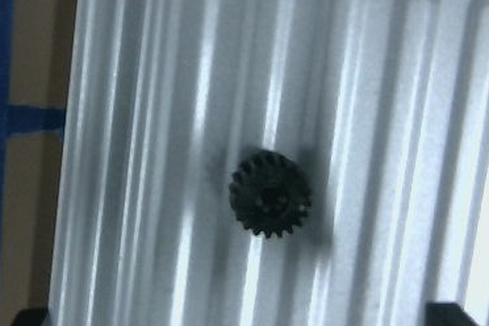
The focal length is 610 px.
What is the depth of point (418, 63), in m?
0.169
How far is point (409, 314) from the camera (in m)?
0.175
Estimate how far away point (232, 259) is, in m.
0.175
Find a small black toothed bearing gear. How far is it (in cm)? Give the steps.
Pixel: (270, 188)
Edges: (250, 156), (288, 231)
Span in pixels = √((288 - 250)² + (231 - 156)²) = 84 px
Real span ≈ 2.2 cm
Distance = focal length · real span / span in pixels = 610 · 2.2 / 84 = 16.0 cm
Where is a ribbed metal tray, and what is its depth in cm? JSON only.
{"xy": [387, 26], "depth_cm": 16.8}
